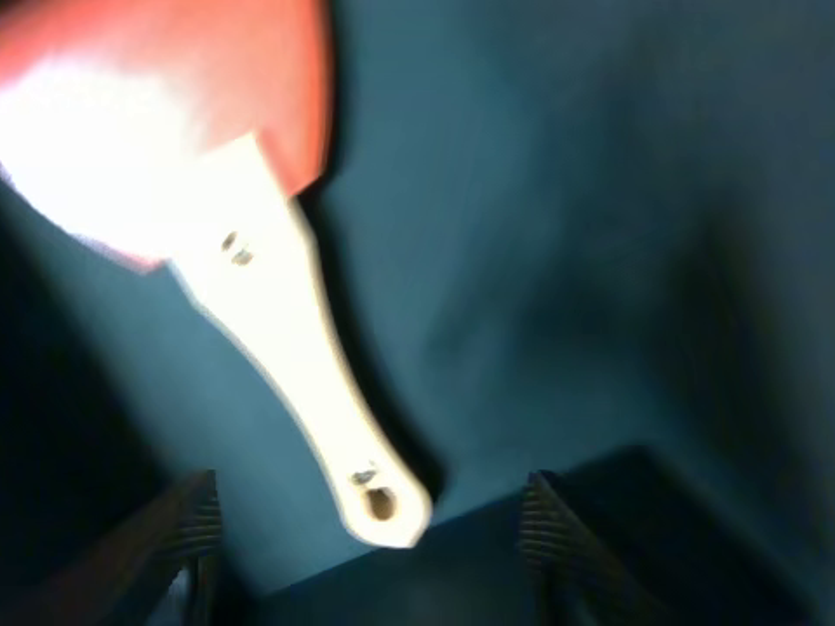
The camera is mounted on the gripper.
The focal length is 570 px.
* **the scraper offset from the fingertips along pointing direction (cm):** 6.6
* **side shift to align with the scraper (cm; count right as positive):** -5.4
